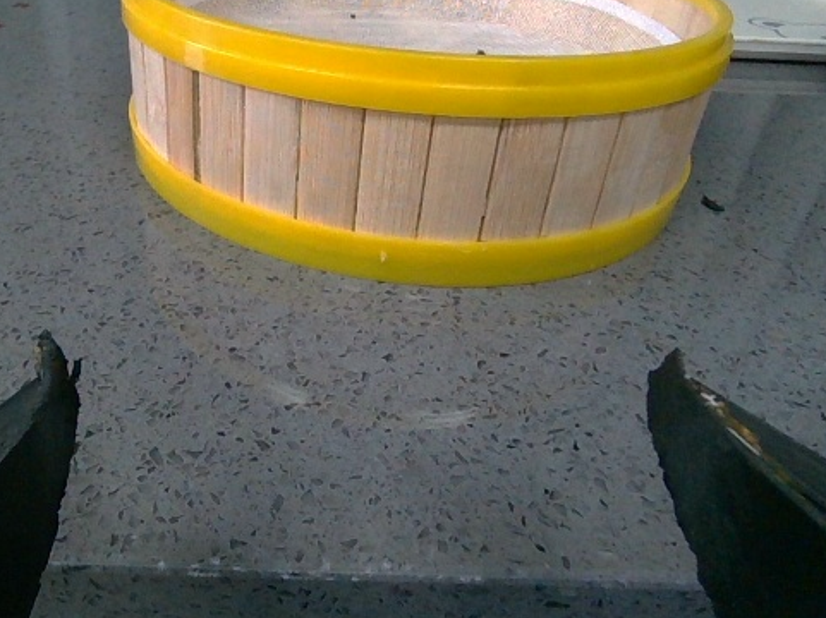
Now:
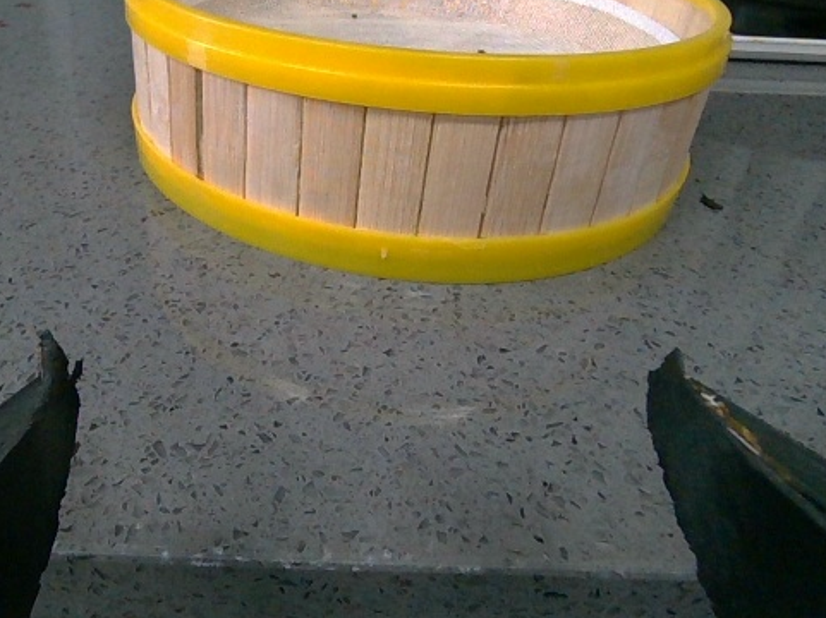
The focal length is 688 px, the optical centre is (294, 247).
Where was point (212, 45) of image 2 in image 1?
[209, 46]
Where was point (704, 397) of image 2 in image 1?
on the gripper
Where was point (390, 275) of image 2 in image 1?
[389, 279]
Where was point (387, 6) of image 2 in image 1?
[385, 6]
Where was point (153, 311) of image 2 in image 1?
[150, 315]
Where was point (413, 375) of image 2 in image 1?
[412, 380]
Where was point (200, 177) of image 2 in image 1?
[197, 180]
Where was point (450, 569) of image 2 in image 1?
[451, 578]
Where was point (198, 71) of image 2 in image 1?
[195, 72]
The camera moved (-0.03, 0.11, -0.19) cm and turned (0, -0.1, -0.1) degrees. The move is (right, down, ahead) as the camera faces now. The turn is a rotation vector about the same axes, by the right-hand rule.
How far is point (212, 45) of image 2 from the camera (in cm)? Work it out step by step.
In image 1: (209, 46)
Lens distortion: small
With the camera's turn undone = (209, 46) rotated by (0, 0.1, 0.1) degrees = (211, 46)
Parallax in x = 211 - 212 = -1 px, too small to triangulate
Depth: about 18.8 cm
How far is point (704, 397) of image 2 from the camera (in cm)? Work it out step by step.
In image 1: it moves with the camera, so can't triangulate
Depth: about 8.9 cm
